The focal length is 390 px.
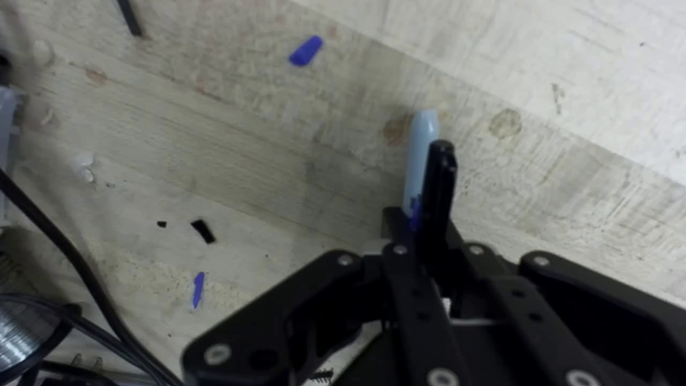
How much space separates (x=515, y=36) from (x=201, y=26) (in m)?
0.114

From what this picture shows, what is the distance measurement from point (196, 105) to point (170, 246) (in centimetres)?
7.5

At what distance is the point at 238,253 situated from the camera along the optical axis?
0.193 meters

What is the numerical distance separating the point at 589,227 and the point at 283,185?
0.447 feet

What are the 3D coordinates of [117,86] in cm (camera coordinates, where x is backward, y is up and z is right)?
(-15.8, 4.4, -9.1)

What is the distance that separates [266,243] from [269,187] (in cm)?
3.0

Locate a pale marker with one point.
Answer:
[423, 145]

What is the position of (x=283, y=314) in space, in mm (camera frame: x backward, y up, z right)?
(-95, -29, -15)

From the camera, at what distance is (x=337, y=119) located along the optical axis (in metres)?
0.158

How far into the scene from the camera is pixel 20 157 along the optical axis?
0.175m

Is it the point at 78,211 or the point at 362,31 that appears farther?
the point at 78,211

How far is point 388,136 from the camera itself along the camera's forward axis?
16.0 cm

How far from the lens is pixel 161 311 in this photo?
0.214 m

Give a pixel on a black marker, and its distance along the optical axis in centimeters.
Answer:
(440, 171), 12.2 centimeters

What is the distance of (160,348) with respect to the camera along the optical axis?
228mm

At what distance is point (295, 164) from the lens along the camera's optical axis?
6.65 inches

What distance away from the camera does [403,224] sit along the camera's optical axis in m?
0.149

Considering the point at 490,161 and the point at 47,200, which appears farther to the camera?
the point at 47,200

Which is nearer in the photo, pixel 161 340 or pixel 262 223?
pixel 262 223
